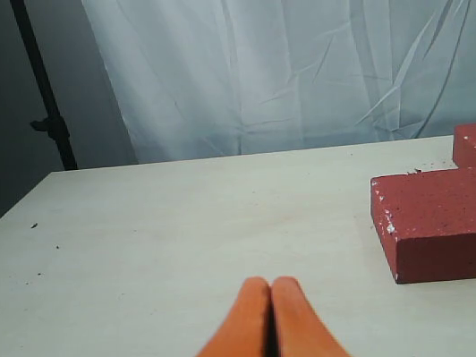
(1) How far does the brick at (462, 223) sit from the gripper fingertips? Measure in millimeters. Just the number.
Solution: 314
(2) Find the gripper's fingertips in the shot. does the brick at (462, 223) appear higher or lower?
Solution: higher
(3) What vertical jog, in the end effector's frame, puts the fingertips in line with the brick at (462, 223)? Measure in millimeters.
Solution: down 86
